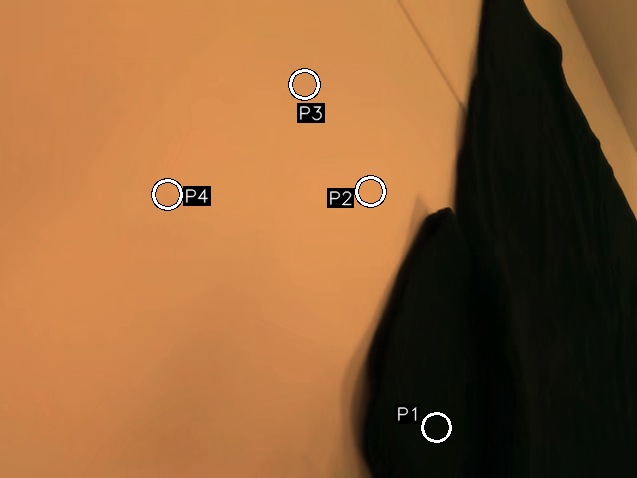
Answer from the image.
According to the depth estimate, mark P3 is 9.1 inches from the camera.
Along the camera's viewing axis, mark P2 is 9.7 inches out.
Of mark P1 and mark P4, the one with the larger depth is mark P1.
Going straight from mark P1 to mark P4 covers 5.3 inches.
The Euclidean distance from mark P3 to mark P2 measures 2.0 inches.
